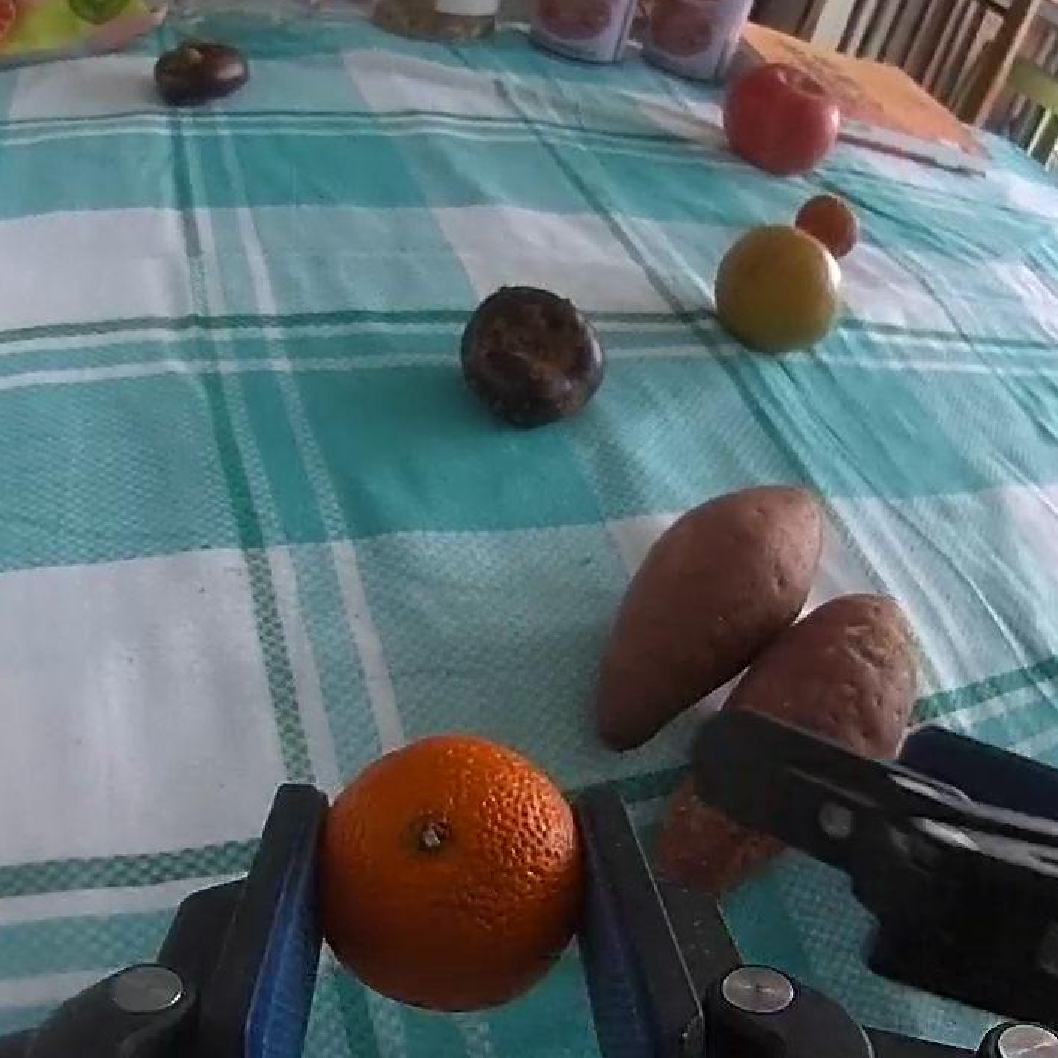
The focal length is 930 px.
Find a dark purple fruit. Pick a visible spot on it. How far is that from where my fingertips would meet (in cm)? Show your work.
Where the fingertips would meet: pixel (439, 817), depth ~ 13.1 cm
Dark purple fruit: pixel (531, 358), depth ~ 26.5 cm
Ahead = object depth - fingertip depth = 26.5 - 13.1 = 13.4 cm
Right of the fingertips ~ 2.7 cm
Down from the fingertips ~ -9.8 cm
Distance = sqrt(ahead**2 + right**2 + down**2) = sqrt(13.4**2 + 2.7**2 + (-9.8)**2) = 16.8 cm
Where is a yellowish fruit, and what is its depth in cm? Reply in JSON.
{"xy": [781, 285], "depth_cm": 30.9}
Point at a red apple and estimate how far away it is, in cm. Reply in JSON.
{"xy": [781, 115], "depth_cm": 43.7}
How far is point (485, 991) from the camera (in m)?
0.10
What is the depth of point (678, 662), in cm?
20.3
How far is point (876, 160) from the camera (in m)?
0.54
